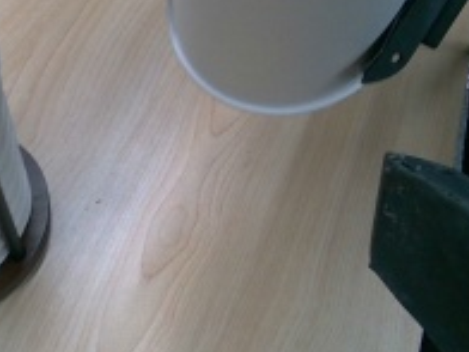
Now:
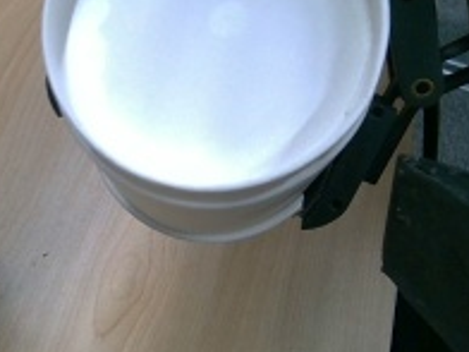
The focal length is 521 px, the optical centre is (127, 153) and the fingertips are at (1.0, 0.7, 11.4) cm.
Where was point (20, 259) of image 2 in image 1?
[75, 203]
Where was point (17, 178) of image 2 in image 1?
[75, 131]
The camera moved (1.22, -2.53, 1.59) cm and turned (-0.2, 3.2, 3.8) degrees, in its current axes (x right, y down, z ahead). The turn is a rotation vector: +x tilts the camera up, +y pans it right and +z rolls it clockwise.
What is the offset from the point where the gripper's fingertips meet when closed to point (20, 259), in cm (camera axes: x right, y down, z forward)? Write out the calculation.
Match in image 1: (75, 203)
Lens distortion: small
Corrected for the turn = (75, 203) rotated by (0.2, -3.2, -3.8) degrees = (49, 206)
Disparity in y = 206 - 259 = -53 px
Pixels from centre = 206 - 153 = 53 px
Depth = (focal length · move down - pixels from centre · move ahead) / disparity = (521 · (-2.53) - 53 · 1.59) / (-53) = (-1318.13 - 84.27) / (-53) = -1402.4 / (-53) = 26.5 cm
Right of the camera = (x - centre x) · depth / focal length = (20 - 127) · 26.5 / 521 = -5.4 cm
Down from the camera = (y - centre y) · depth / focal length = (259 - 153) · 26.5 / 521 = 5.4 cm
Offset = (right, down, depth) - fingertips = (-5.4, 5.4, 26.5) - (1.0, 0.7, 11.4) = (-6.4, 4.7, 15.1) cm
Between the fingers? no
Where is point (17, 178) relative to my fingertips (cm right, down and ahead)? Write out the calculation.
Match in image 1: (75, 131)
Lens distortion: small
Corrected for the turn = (75, 131) rotated by (0.2, -3.2, -3.8) degrees = (44, 134)
Disparity in y = 134 - 178 = -44 px
Pixels from centre = 134 - 153 = -19 px
Depth = (focal length · move down - pixels from centre · move ahead) / disparity = (521 · (-2.53) - (-19) · 1.59) / (-44) = (-1318.13 - (-30.21)) / (-44) = -1287.92 / (-44) = 29.3 cm
Right of the camera = (x - centre x) · depth / focal length = (17 - 127) · 29.3 / 521 = -6.2 cm
Down from the camera = (y - centre y) · depth / focal length = (178 - 153) · 29.3 / 521 = 1.4 cm
Offset = (right, down, depth) - fingertips = (-6.2, 1.4, 29.3) - (1.0, 0.7, 11.4) = (-7.2, 0.7, 17.9) cm
Between the fingers? no
